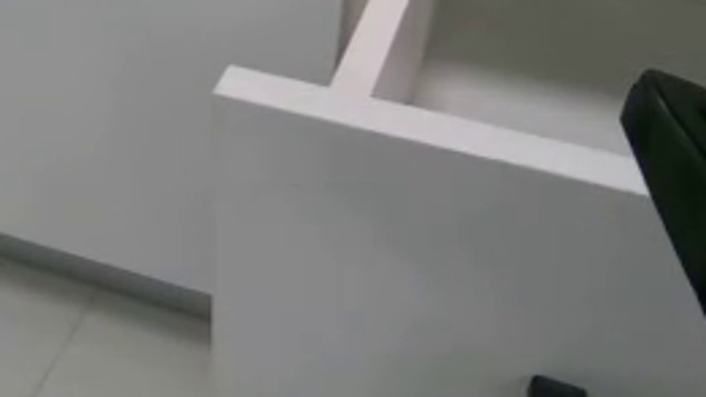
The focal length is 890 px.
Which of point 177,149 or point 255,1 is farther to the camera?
point 177,149

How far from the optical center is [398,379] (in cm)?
37.8

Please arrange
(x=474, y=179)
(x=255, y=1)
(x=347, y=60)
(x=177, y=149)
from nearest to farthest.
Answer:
(x=474, y=179) → (x=347, y=60) → (x=255, y=1) → (x=177, y=149)

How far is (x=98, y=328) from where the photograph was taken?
0.79m

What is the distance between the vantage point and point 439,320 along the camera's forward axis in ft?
1.15

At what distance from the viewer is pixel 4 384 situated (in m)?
0.74

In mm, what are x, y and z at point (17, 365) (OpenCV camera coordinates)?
(-298, 149, 757)

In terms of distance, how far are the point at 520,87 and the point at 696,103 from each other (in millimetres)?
480

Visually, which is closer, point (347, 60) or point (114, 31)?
point (347, 60)

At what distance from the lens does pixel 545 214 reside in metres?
0.31

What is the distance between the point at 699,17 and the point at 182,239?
417 millimetres

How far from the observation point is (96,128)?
64.1 cm

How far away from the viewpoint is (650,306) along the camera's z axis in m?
0.32

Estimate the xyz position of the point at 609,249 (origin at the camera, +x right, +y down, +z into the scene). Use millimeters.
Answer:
(83, 17, 310)

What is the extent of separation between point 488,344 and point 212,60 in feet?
1.01

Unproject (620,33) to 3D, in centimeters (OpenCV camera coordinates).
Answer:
(18.4, -11.7, 65.2)

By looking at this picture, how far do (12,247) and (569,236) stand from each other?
643mm

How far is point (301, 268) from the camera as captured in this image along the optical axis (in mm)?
347

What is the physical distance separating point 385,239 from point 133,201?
15.69 inches

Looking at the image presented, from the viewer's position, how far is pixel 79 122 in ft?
2.10

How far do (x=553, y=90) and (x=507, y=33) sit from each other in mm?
61

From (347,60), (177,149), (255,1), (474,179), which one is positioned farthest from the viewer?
(177,149)

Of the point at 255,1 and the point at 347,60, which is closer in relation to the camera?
the point at 347,60
